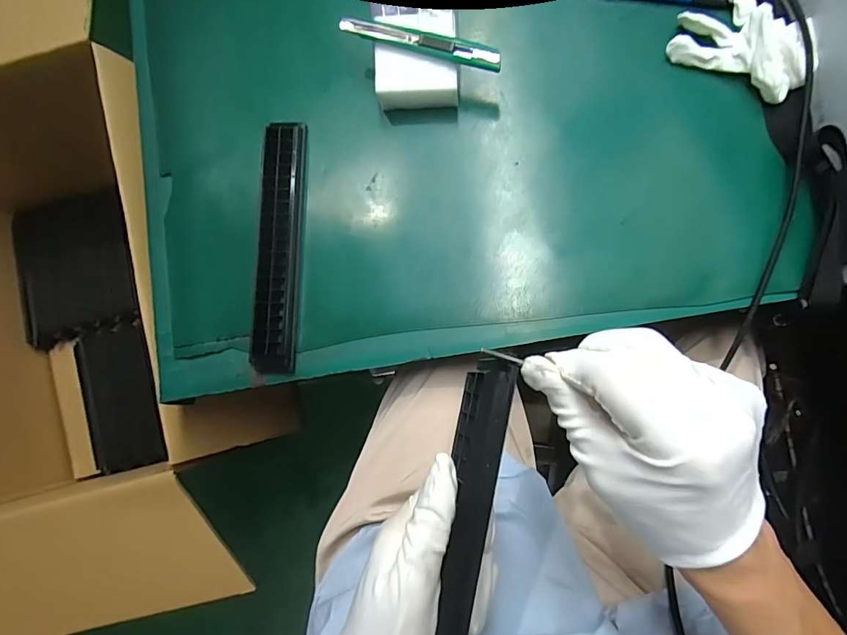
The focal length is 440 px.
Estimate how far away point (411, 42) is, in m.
0.382
